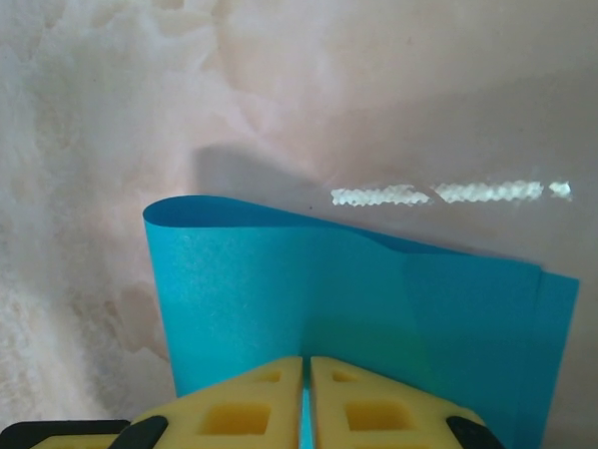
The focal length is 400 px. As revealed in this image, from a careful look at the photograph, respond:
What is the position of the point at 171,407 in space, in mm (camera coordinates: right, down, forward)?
(-22, 31, 67)

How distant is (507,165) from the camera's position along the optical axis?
0.204 ft

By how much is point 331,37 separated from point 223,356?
8.3 cm

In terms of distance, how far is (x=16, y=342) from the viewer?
257mm

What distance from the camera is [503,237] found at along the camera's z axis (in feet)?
0.211

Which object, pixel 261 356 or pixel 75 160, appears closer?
pixel 261 356

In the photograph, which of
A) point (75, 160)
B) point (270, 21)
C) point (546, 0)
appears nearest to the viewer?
point (546, 0)

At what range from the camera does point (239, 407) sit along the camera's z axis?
2.77 inches

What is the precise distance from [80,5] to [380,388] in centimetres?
15.2

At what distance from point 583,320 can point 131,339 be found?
146 millimetres

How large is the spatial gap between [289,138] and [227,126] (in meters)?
0.020

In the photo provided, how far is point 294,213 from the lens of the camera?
0.298 feet

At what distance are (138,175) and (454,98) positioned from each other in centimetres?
10.2

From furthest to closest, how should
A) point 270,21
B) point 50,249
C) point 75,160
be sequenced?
point 50,249 → point 75,160 → point 270,21

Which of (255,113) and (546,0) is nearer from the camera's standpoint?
(546,0)

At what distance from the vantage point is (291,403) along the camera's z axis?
0.068 meters

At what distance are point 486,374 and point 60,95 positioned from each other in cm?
17.2

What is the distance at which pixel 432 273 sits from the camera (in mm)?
69

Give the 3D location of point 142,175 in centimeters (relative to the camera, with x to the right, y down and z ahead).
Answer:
(-5.0, -1.6, 12.8)

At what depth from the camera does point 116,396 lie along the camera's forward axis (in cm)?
17.2

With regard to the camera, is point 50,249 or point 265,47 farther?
point 50,249

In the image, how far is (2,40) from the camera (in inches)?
7.18

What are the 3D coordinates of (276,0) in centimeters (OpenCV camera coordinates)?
(-0.5, -4.8, 8.5)
